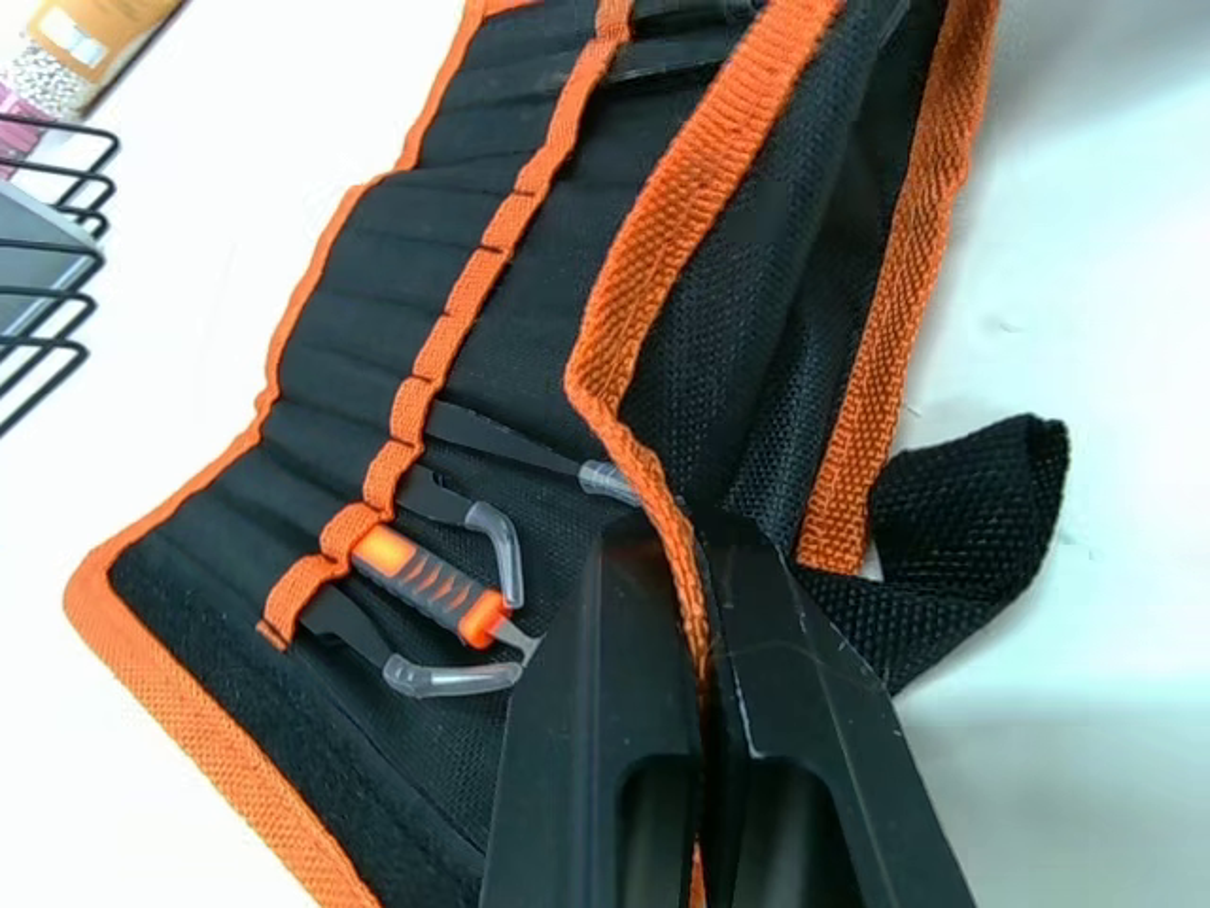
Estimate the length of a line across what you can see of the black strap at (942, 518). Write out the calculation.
Physical size ≈ 2.3 cm
Opposite edges: (892, 459), (1012, 600)
Apparent size = √((1012 - 892)² + (600 - 459)²) = 185 px
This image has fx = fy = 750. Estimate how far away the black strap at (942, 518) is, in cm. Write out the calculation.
Depth = focal length × physical size / apparent size = 750 × 2.3 / 185 = 9.3 cm
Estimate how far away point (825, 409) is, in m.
0.109
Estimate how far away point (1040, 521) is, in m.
0.090
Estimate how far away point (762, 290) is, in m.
0.101
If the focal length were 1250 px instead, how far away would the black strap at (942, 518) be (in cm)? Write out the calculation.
Depth = focal length × physical size / apparent size = 1250 × 2.3 / 185 = 15.5 cm
